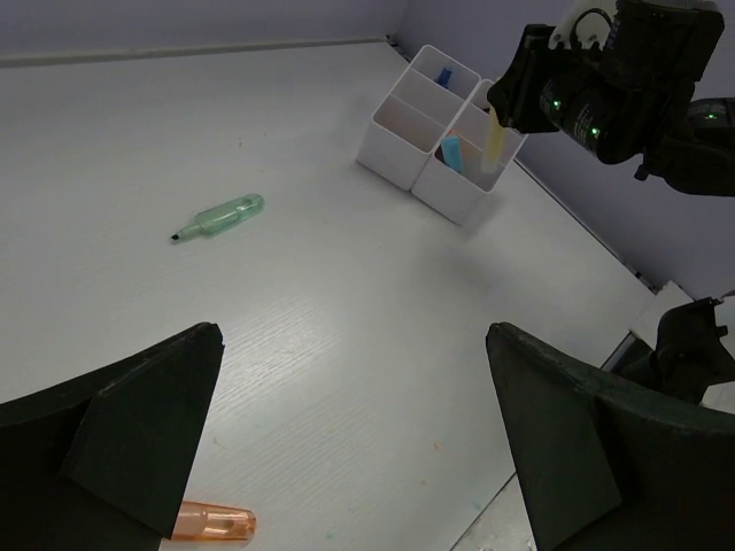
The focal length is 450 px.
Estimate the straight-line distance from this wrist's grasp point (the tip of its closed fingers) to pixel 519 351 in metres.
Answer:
0.054

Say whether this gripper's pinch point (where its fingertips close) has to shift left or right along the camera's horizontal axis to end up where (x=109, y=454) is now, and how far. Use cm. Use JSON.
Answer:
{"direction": "left", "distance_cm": 4.6}

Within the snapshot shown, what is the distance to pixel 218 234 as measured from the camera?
19.03 inches

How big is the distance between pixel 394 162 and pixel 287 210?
16.8 centimetres

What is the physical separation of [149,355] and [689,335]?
52.8 cm

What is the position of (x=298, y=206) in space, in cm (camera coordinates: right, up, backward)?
(-8.9, 9.2, -54.8)

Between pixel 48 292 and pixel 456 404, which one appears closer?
pixel 48 292

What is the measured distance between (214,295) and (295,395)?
0.417 feet

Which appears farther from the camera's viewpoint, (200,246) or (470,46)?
(470,46)

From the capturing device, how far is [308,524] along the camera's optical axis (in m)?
0.354

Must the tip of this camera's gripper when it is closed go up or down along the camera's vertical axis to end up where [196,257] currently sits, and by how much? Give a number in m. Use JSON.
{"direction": "up", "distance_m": 0.041}

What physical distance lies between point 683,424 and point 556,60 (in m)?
0.432

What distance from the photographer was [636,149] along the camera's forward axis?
373 millimetres

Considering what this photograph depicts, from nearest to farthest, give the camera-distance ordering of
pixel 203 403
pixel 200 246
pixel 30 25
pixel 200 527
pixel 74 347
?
pixel 203 403 < pixel 200 527 < pixel 74 347 < pixel 200 246 < pixel 30 25

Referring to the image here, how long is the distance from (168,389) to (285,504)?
287 mm

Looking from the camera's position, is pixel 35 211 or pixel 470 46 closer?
pixel 35 211

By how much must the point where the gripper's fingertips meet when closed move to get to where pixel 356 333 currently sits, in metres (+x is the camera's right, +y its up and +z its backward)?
(-0.009, -0.038, -0.325)

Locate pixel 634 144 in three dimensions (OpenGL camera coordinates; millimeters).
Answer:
(218, 114, -368)

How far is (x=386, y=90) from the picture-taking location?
0.783 meters

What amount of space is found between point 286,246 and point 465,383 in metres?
0.250

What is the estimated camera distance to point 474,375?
497 mm

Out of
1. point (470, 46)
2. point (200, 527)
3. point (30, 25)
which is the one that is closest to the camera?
point (200, 527)

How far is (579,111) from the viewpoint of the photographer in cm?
38.4

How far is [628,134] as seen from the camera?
36.4cm

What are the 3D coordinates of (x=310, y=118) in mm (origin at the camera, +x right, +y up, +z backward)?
(-88, 239, -658)

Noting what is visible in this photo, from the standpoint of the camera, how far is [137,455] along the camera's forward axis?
9.8 centimetres

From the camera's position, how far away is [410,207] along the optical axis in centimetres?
62.3
